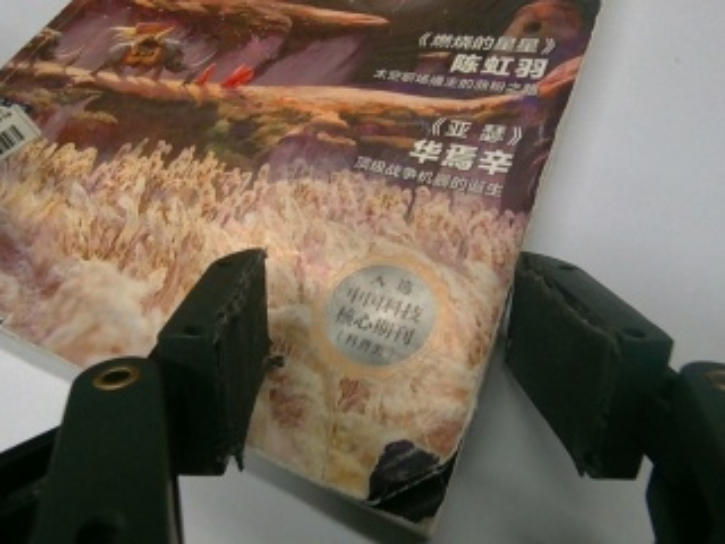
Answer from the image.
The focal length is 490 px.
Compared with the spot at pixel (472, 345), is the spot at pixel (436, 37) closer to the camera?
No.
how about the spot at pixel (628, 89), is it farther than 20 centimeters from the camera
No.
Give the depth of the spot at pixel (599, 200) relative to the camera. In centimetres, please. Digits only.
12.6
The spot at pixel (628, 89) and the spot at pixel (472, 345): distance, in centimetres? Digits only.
10.4
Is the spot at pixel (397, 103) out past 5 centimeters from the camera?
Yes.
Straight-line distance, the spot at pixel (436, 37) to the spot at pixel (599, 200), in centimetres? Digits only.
6.3
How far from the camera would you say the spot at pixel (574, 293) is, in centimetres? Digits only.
7.8
